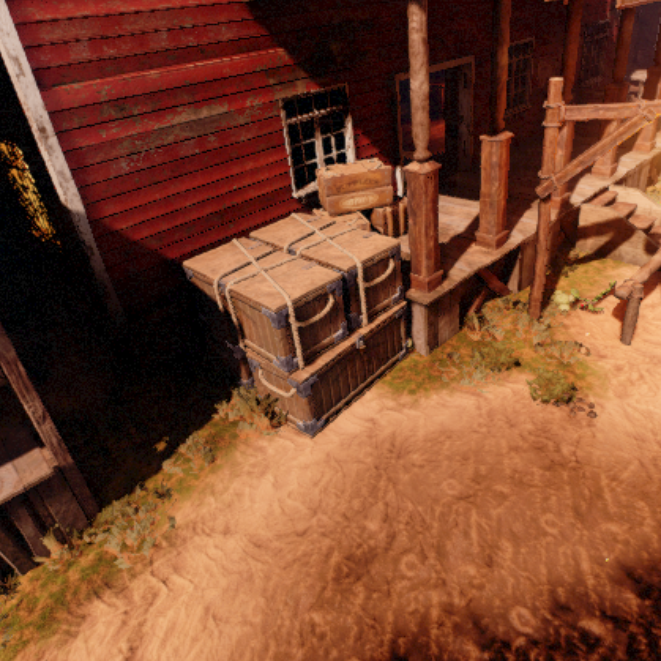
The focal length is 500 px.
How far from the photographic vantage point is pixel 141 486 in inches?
229

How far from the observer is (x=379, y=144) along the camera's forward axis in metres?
9.14

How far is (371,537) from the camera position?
4949 millimetres

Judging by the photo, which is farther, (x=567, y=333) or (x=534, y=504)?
(x=567, y=333)

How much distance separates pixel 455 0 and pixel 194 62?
5.64m

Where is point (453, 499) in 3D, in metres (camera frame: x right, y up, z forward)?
(1.25, -1.70, 5.19)

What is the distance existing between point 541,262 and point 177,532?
5705mm

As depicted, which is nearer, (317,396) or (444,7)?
(317,396)

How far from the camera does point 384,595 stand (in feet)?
14.7

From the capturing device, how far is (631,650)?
3887 mm

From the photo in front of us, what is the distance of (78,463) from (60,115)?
13.5 ft

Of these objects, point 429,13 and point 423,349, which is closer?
point 423,349

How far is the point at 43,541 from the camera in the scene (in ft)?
16.7

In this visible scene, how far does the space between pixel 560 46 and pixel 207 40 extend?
32.3 feet

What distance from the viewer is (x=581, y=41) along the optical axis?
41.8ft

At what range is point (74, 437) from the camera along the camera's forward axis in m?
6.62

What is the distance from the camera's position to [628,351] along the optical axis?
679 cm

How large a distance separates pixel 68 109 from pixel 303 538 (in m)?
5.34

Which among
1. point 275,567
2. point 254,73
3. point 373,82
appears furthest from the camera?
point 373,82

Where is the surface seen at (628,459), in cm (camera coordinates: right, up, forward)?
(313, -135, 533)

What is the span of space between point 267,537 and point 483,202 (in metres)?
5.44

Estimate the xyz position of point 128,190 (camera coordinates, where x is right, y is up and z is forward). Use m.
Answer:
(-2.58, 1.81, 6.43)

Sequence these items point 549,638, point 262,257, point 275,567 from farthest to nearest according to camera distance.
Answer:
1. point 262,257
2. point 275,567
3. point 549,638
